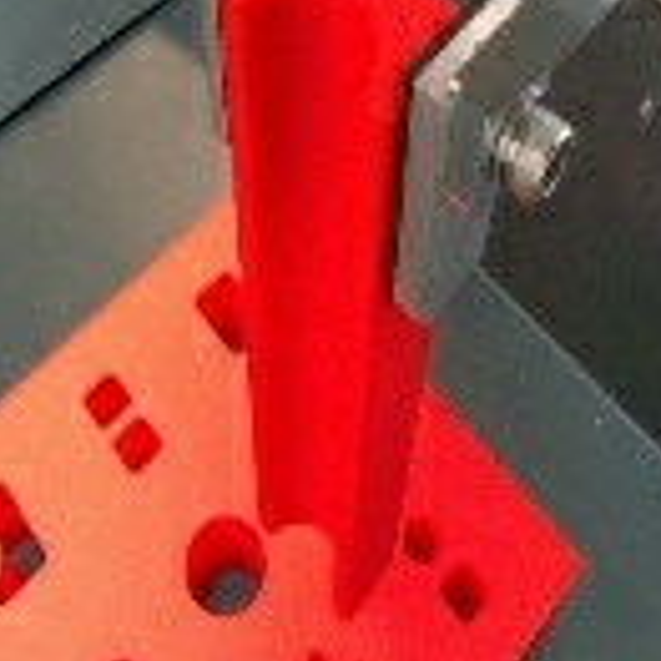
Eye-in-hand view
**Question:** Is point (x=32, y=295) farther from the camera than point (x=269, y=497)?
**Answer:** Yes.

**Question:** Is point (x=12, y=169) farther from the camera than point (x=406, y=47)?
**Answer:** Yes.

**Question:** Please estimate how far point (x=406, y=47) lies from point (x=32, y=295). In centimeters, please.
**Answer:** 38.2 centimetres.

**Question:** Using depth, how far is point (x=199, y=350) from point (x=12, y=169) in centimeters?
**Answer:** 19.4 centimetres.

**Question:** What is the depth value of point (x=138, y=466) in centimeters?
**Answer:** 38.1 centimetres.

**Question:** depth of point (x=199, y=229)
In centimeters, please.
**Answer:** 41.7 centimetres.

